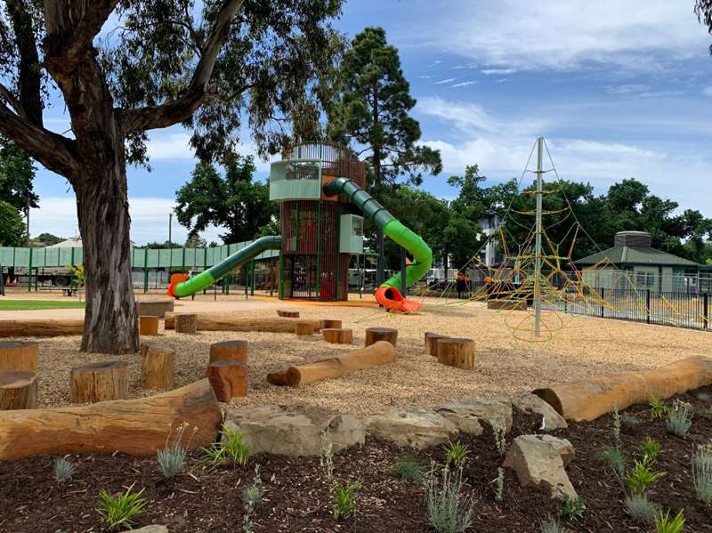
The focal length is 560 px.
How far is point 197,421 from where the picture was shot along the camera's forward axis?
367 centimetres

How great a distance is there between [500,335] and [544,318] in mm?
5507

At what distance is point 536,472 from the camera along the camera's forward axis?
3574 mm

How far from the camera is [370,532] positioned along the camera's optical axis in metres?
2.94

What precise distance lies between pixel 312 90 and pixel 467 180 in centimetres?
3556

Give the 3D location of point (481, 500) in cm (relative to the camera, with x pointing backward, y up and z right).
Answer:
(-340, -142, 76)

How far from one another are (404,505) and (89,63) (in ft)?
22.0

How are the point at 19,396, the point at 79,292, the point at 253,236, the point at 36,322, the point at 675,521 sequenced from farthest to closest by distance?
the point at 253,236, the point at 79,292, the point at 36,322, the point at 19,396, the point at 675,521

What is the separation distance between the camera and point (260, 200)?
161 feet

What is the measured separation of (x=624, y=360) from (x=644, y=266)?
3212 centimetres

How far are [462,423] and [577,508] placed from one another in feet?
3.81

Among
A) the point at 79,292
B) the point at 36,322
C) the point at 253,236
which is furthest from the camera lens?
the point at 253,236

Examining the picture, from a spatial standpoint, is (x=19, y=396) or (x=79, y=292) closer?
(x=19, y=396)

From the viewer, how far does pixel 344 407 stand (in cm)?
506

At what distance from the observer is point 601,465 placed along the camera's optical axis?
4.02m

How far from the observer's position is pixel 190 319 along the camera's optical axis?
34.6 feet

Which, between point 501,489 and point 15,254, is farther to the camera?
point 15,254

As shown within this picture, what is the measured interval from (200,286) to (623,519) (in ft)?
80.5

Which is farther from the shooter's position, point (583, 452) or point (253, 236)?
point (253, 236)

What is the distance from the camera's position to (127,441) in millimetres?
3457

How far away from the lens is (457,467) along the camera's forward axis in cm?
374

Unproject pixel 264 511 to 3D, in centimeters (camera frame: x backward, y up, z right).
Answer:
(-301, -132, -49)

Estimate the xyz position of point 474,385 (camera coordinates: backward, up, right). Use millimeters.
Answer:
(-6430, -1370, 1365)
